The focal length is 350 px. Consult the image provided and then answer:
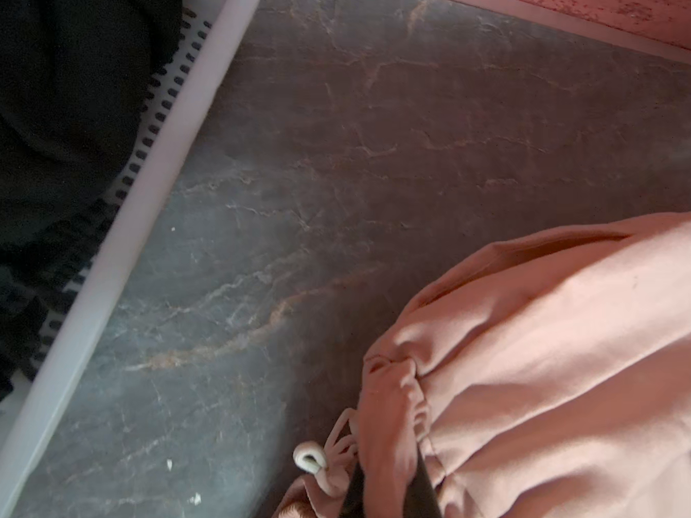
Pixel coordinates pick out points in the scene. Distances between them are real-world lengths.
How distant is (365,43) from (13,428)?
31.8cm

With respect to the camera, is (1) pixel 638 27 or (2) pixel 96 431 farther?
(1) pixel 638 27

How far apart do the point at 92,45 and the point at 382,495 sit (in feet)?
0.819

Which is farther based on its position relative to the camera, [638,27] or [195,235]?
[638,27]

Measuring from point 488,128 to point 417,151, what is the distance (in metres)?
0.081

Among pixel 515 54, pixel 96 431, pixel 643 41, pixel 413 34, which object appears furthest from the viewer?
pixel 643 41

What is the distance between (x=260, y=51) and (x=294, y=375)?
0.239m

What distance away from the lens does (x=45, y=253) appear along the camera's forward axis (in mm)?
202

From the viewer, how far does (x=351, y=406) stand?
277 mm

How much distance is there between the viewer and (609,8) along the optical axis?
0.361 metres

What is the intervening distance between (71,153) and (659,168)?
1.757ft

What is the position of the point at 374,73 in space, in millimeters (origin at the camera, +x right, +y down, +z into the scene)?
(27, -151, 305)

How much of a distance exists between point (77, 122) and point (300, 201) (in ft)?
0.441

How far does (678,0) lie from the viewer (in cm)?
34.3

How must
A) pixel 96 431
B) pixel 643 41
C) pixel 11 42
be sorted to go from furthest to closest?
1. pixel 643 41
2. pixel 96 431
3. pixel 11 42

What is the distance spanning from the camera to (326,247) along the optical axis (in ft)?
0.932

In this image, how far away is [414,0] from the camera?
318mm

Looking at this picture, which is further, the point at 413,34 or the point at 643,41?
the point at 643,41

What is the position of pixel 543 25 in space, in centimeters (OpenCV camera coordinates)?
(21.0, -23.1, 34.6)

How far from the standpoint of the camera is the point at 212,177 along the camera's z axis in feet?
0.895

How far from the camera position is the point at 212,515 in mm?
253

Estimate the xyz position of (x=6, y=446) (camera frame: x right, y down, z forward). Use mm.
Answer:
(-128, 67, 149)

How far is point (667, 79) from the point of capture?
377 millimetres
